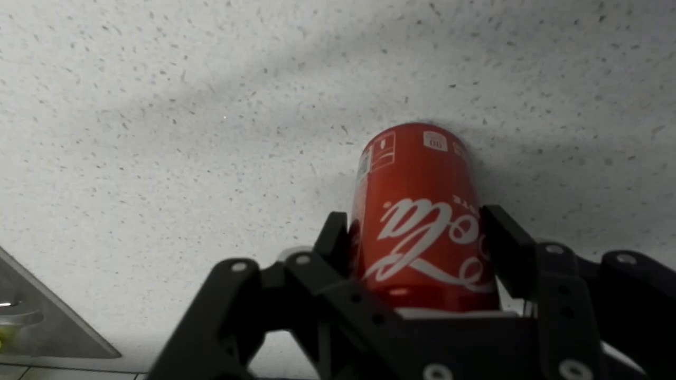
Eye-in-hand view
- Find the distance between the can at pixel (420, 202) and the camera. Use inches. Format: JSON
- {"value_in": 5.7}
- What is the direct line distance between point (147, 43) and the can at pixel (420, 202) in inches? Format: JSON
- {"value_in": 6.1}
- Relative to the camera, is point (33, 266) nearer than point (147, 43)? Format: JSON
- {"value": false}
- Calculate the distance from point (63, 43) to point (33, 266). Use inches. Format: JSON
- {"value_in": 10.2}
